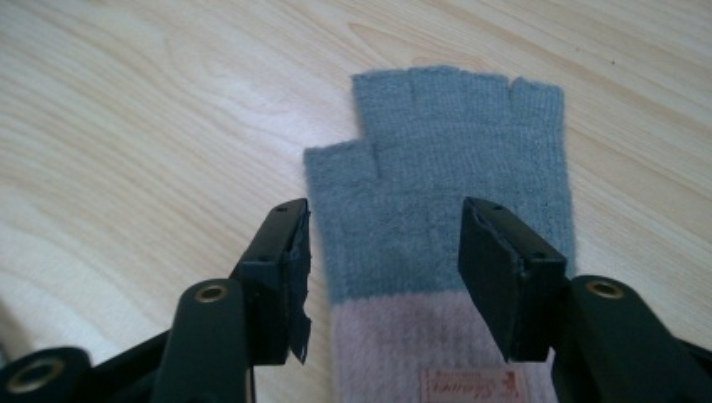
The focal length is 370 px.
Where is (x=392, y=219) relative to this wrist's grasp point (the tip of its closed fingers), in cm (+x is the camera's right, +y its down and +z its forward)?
(0.6, 0.1, 3.4)

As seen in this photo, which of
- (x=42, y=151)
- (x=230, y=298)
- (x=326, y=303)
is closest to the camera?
(x=230, y=298)

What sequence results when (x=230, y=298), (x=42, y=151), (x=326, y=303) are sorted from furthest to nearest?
(x=42, y=151) > (x=326, y=303) > (x=230, y=298)

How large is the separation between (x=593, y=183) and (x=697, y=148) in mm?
55

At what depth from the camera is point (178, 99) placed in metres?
0.17

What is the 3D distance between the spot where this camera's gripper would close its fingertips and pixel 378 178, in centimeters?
4.4

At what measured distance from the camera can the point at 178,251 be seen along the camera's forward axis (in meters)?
0.15

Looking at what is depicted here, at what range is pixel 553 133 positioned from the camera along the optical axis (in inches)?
6.52

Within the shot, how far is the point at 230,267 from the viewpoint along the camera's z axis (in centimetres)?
14.4

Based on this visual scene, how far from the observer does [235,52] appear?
0.18m

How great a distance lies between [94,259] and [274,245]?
11.3cm

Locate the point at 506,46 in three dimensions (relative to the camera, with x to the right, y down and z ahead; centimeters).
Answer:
(7.7, -7.9, 18.5)

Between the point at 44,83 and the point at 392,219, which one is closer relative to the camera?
the point at 392,219

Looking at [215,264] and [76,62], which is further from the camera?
[76,62]

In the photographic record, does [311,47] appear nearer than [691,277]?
No

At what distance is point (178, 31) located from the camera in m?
0.19

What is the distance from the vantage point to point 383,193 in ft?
0.49

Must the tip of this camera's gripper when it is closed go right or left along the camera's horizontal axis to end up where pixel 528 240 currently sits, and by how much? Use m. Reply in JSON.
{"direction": "right", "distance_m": 0.027}

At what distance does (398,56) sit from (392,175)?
0.07 meters

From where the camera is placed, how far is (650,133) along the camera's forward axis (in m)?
0.17

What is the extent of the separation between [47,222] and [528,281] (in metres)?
0.18

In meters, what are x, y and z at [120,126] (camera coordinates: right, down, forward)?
(-0.108, -0.034, 0.166)

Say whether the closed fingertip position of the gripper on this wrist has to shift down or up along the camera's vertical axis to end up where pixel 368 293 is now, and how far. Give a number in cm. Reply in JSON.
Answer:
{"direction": "down", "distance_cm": 2.8}

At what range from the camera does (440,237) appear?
5.39 inches

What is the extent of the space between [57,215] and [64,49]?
0.09 m

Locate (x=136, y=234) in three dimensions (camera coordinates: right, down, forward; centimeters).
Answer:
(-8.9, 1.4, 14.8)

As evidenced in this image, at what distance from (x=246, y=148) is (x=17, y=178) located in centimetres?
9.8
